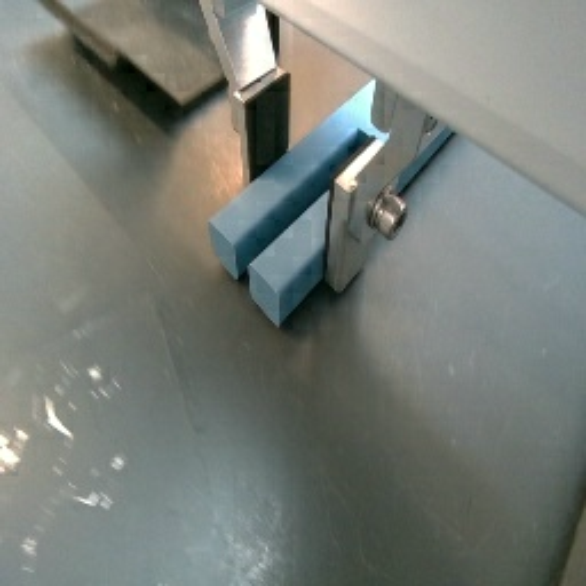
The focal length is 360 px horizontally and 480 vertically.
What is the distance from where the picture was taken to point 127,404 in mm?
120

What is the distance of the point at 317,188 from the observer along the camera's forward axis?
0.159 metres

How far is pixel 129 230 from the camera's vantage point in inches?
6.17

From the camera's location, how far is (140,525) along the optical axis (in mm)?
103

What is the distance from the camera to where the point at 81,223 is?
159mm

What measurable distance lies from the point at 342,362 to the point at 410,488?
0.037 m

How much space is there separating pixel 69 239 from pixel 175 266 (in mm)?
49

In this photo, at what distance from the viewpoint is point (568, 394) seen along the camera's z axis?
0.403ft

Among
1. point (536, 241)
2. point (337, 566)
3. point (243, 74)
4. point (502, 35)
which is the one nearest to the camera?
point (502, 35)

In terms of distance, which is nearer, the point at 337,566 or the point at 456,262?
the point at 337,566

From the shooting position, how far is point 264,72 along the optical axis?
0.137 meters

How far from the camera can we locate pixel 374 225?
4.75 inches

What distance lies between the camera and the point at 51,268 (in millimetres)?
146

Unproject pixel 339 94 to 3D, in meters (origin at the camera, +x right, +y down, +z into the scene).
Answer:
(0.031, -0.086, 0.206)

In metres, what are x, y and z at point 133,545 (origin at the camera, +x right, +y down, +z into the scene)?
(-0.043, 0.054, 0.101)

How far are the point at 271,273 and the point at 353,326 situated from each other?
1.36 inches

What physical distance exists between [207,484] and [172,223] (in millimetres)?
88

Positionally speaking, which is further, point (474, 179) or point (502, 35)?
point (474, 179)

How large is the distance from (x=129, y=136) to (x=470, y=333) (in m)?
0.177

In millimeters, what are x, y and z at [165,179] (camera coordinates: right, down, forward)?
(-58, -41, 172)

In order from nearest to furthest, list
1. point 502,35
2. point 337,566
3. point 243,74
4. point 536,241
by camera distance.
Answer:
point 502,35 < point 337,566 < point 243,74 < point 536,241

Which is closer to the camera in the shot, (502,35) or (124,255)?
(502,35)

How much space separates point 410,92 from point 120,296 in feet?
0.387
